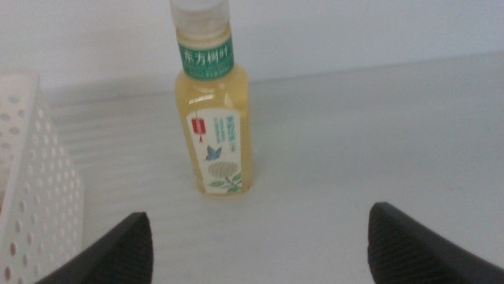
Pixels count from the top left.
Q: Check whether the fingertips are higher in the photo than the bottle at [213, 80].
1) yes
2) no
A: 2) no
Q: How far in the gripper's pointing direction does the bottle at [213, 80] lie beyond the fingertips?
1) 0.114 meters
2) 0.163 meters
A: 2) 0.163 meters
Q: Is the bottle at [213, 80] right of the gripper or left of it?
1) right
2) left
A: 2) left
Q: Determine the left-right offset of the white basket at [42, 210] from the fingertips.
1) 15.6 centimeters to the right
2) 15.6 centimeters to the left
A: 2) 15.6 centimeters to the left
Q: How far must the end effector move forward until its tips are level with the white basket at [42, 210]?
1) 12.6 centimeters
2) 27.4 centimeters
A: 1) 12.6 centimeters
